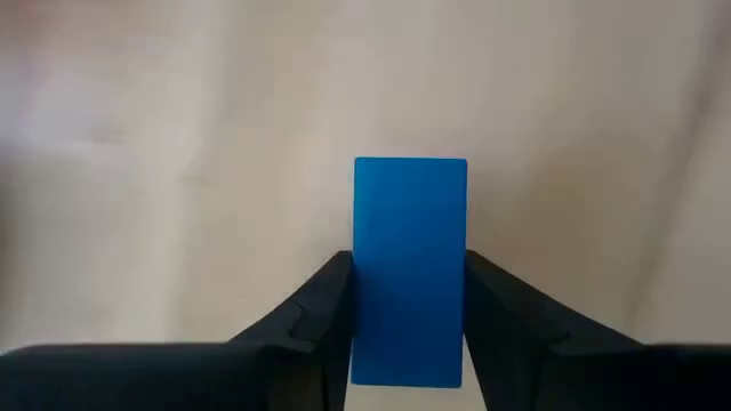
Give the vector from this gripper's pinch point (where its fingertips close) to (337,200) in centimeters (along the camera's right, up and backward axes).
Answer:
(-2.4, 2.3, -5.1)

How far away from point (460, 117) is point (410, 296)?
0.278 feet

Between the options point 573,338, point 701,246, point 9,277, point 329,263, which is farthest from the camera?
point 9,277

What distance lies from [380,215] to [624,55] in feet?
0.382

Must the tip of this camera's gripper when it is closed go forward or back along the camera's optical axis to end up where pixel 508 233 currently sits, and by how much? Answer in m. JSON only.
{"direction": "forward", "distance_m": 0.038}

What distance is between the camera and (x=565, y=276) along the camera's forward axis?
0.472 feet

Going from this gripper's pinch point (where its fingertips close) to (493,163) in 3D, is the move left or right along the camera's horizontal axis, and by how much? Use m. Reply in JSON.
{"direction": "right", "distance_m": 0.040}

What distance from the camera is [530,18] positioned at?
0.142 meters

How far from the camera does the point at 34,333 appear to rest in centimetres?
19.5

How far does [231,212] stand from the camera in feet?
0.559

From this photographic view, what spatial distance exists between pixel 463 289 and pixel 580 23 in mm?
117

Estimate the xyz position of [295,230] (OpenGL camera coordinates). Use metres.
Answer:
(-0.033, -0.009, -0.165)

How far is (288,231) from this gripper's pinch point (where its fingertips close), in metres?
0.073

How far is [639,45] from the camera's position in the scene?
13.6 cm

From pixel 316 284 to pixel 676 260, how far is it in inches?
5.41

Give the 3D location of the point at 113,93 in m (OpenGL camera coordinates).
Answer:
(-0.125, 0.057, -0.180)

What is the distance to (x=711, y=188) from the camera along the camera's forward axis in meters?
0.133

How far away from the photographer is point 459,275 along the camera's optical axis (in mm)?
93

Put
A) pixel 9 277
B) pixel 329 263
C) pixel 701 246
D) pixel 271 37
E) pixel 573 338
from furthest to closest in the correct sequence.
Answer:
pixel 9 277, pixel 271 37, pixel 701 246, pixel 329 263, pixel 573 338

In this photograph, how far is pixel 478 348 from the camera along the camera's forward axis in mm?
85

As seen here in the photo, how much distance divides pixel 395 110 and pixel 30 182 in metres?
0.194

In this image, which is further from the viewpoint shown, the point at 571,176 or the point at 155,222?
the point at 155,222

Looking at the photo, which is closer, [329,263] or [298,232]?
[329,263]

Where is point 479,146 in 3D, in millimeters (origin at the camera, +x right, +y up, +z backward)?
(44, 25, -148)

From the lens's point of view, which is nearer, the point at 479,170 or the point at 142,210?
the point at 479,170

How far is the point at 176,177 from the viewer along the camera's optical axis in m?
0.175

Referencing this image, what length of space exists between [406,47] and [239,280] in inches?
4.98
